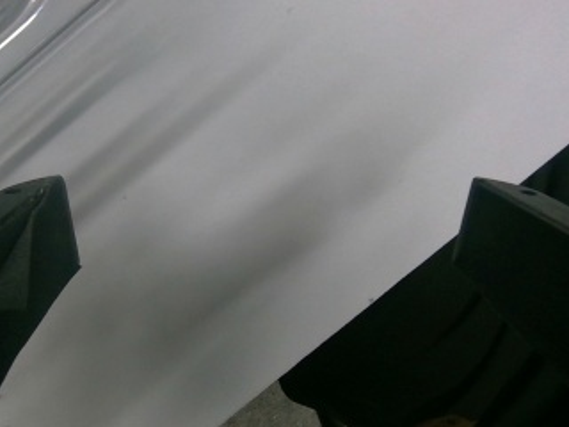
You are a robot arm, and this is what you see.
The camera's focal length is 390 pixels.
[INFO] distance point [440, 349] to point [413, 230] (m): 0.112
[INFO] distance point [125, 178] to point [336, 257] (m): 0.073
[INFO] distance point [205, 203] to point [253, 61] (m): 0.044
